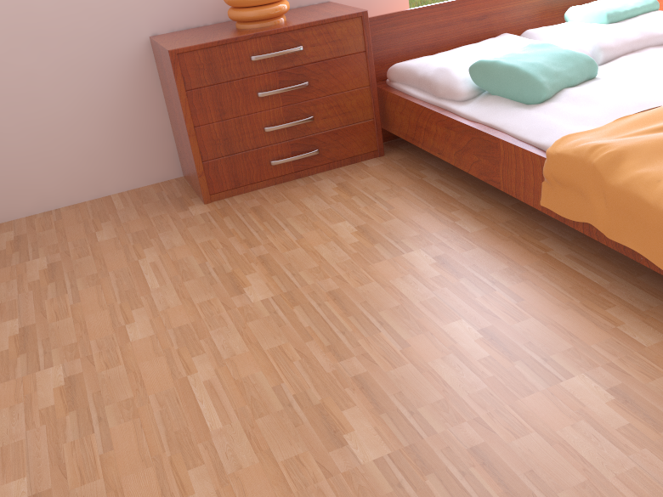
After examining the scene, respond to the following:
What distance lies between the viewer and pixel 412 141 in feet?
10.1

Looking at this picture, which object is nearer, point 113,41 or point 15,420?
point 15,420

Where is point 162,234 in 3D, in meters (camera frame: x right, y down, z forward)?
(-0.63, -0.05, 2.85)

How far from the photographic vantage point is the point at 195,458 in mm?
1686

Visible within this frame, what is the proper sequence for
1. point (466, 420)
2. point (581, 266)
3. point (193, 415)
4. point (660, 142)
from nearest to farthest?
point (466, 420) < point (193, 415) < point (660, 142) < point (581, 266)

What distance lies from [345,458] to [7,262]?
177cm

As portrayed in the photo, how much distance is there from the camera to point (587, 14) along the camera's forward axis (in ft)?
10.9

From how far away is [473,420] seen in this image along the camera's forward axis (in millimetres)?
1660

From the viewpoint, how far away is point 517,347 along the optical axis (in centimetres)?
188

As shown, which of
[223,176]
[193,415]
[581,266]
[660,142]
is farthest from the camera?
[223,176]

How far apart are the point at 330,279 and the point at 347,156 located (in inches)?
40.1

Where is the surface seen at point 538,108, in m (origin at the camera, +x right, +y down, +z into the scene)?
(0.71, -0.48, 2.56)

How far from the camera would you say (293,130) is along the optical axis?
3104 millimetres

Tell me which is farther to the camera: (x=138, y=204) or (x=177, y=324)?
(x=138, y=204)

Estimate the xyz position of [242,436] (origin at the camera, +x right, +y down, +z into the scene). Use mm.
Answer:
(-202, 429, 1731)

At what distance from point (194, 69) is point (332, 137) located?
644 millimetres

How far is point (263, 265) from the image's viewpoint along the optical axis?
2500 millimetres

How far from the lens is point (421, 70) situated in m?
3.04

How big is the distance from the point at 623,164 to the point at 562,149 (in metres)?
0.21

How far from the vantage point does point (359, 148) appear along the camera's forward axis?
10.6 feet

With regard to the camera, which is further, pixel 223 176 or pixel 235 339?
pixel 223 176

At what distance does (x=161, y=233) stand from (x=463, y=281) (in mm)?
1228

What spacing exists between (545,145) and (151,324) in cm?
131
